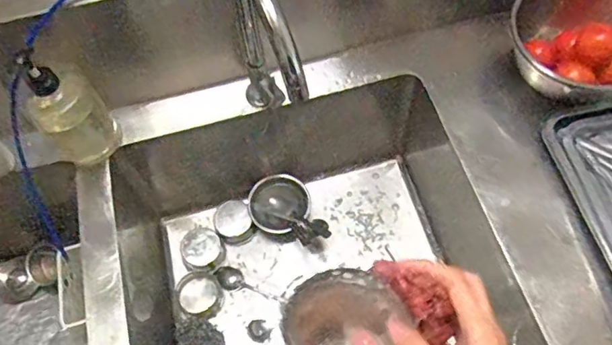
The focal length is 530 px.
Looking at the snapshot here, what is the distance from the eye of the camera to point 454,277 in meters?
0.403

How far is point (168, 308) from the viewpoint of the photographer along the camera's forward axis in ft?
3.014

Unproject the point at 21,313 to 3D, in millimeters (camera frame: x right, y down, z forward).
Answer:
(-537, 266, 992)

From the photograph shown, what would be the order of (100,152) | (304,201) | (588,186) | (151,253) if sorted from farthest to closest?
(304,201), (151,253), (100,152), (588,186)

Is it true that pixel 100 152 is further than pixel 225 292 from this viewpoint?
No

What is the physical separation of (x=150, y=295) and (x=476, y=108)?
62.5 cm

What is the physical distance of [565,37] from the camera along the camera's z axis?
0.791 metres

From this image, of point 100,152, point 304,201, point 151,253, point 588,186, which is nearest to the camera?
point 588,186

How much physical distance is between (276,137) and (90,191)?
409mm

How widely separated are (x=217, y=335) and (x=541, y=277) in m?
0.548

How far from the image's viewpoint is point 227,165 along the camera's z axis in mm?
1079

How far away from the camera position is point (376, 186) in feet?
3.504

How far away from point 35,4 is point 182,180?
40.0cm

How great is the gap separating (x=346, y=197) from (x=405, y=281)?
2.120 feet

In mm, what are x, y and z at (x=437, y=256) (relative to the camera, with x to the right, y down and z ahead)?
(248, 158, 989)

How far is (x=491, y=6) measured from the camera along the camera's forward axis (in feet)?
3.176

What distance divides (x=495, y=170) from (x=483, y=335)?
43.9 cm

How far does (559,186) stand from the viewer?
2.456 ft

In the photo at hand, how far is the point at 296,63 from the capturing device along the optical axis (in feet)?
1.720

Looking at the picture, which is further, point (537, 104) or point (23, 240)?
point (23, 240)

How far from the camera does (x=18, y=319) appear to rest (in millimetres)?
986

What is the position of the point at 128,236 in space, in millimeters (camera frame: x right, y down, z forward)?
(-307, 111, 905)

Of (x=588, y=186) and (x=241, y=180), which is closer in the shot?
(x=588, y=186)
